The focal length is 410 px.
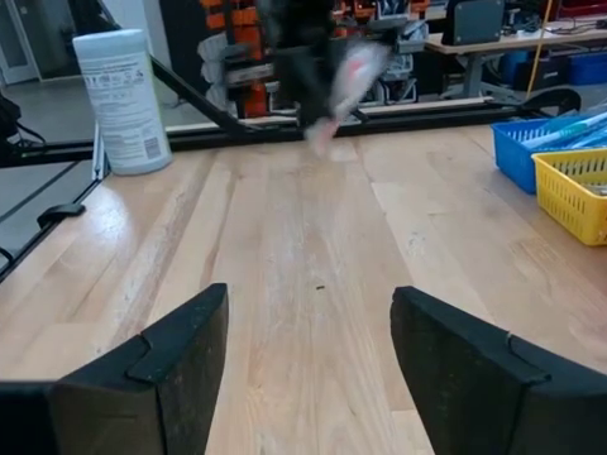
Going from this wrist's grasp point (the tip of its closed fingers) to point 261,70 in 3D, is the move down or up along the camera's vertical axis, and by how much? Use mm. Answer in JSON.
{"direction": "up", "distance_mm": 174}

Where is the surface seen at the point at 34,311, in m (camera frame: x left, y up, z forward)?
(0.248, -0.078, 0.355)

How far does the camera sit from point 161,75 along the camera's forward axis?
664 millimetres

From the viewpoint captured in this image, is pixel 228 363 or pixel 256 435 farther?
pixel 228 363

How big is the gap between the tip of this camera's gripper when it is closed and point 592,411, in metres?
0.068

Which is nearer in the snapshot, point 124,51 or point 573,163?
point 573,163

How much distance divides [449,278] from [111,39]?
53.2 cm

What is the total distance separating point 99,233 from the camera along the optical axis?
18.80 inches

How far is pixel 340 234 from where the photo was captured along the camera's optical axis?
17.46 inches

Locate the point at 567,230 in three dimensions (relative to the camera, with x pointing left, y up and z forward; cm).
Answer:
(-25.8, -0.3, 42.4)

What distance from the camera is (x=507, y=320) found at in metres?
0.322

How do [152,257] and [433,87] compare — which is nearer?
[152,257]

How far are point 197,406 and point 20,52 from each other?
5751mm

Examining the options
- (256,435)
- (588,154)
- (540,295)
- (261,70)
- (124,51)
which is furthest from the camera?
(124,51)

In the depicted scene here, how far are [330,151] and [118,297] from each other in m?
0.418

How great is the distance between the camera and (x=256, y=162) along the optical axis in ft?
2.131

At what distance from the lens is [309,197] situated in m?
0.524

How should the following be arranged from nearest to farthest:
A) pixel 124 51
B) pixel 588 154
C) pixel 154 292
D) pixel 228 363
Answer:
pixel 228 363
pixel 154 292
pixel 588 154
pixel 124 51

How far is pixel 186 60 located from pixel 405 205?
3.343m

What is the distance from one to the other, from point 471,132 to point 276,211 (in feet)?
1.285

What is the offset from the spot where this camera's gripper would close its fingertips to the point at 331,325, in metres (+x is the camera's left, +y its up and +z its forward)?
(-0.021, -0.058, 0.216)

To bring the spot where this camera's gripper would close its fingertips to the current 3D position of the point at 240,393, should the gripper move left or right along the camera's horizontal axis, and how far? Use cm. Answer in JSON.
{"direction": "left", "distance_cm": 4.3}

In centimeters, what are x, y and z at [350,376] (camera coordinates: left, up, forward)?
(-3.2, -10.1, 28.2)

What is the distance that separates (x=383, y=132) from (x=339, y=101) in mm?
383

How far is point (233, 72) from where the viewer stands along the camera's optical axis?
402 mm

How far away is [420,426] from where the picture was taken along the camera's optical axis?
247 mm

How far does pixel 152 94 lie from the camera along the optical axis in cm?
61.2
